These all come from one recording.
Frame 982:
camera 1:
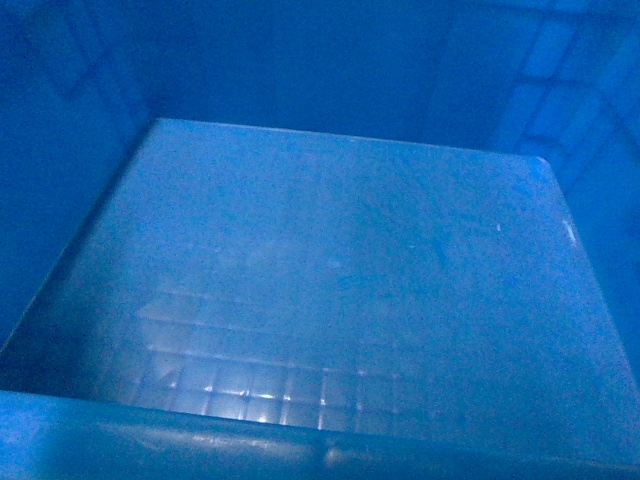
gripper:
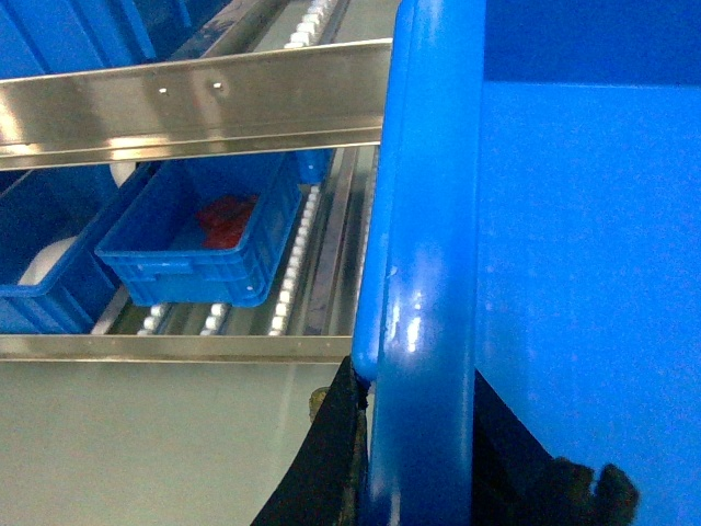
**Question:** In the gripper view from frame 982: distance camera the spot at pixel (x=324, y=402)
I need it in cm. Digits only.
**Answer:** 7.9

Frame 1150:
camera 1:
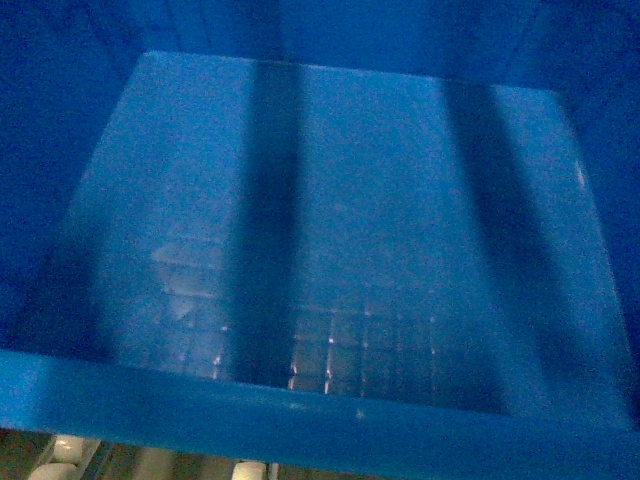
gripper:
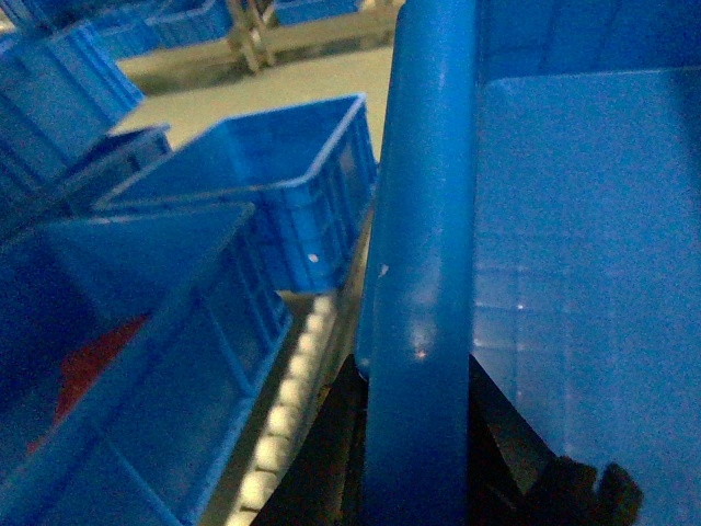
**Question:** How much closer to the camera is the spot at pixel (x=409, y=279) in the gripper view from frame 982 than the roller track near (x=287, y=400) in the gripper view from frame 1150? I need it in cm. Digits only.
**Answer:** 39.4

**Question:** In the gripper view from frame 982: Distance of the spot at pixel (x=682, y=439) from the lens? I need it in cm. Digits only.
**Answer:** 20.0

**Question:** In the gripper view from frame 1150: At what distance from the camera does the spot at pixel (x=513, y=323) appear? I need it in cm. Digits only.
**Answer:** 22.3

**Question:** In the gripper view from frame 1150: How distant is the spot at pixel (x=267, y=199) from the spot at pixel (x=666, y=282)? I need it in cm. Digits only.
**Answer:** 40.6

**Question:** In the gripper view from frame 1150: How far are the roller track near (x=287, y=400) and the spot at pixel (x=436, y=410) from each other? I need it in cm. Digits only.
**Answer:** 42.3

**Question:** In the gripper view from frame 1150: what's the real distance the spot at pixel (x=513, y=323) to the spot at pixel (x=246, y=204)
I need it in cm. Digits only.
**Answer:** 34.5

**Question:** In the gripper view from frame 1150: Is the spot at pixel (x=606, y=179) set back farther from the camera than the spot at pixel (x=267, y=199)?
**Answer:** No

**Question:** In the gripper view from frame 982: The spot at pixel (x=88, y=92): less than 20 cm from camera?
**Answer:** No

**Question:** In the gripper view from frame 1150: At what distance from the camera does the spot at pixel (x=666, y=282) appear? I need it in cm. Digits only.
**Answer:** 22.1

